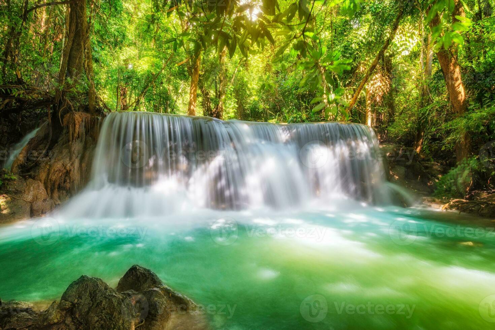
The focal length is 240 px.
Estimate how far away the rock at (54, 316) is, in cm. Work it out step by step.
Endpoints: (35, 327), (74, 327)
Real size ≈ 23.4 cm
Apparent size = 74 - 35 = 39 px
Distance = focal length · real size / apparent size = 240 · 23.4 / 39 = 144.0 cm
